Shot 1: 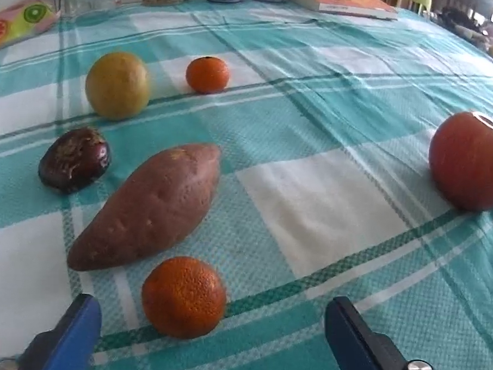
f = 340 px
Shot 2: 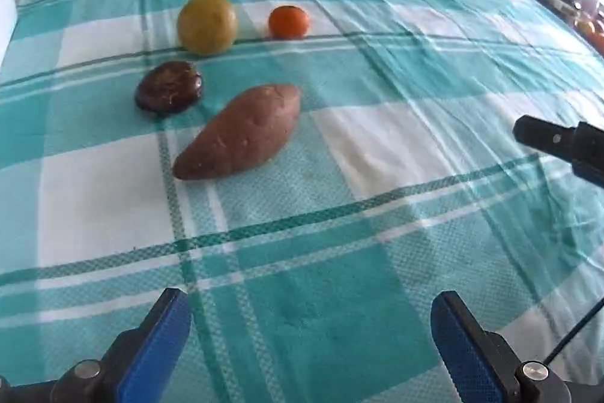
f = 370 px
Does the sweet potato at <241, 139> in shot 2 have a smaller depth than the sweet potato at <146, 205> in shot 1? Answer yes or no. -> no
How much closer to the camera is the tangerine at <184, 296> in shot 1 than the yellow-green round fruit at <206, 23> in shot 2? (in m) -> 0.124 meters
